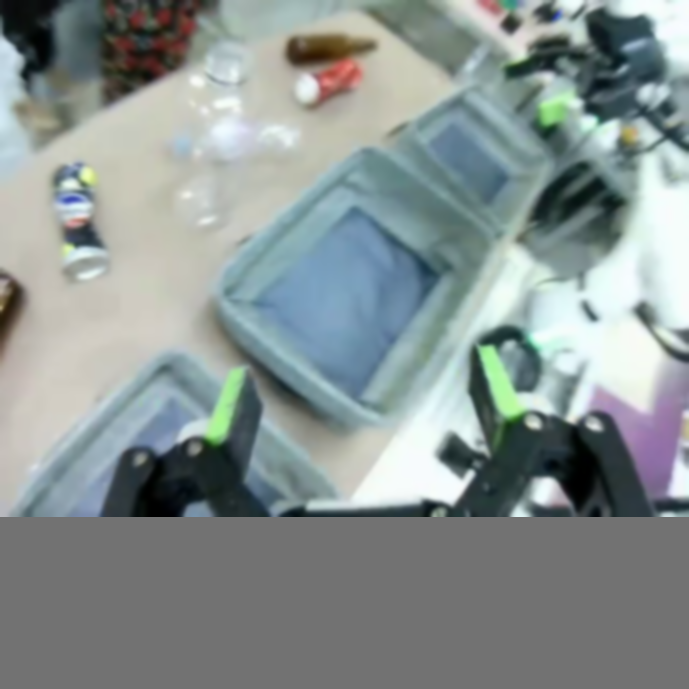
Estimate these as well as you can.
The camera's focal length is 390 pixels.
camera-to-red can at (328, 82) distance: 576 millimeters
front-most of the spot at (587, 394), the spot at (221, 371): the spot at (221, 371)
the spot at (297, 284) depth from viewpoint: 461 millimeters
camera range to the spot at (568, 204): 1870 millimeters
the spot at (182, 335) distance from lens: 393 millimeters
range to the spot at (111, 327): 364 millimeters
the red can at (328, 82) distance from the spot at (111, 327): 473 millimeters
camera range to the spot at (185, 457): 88 millimeters
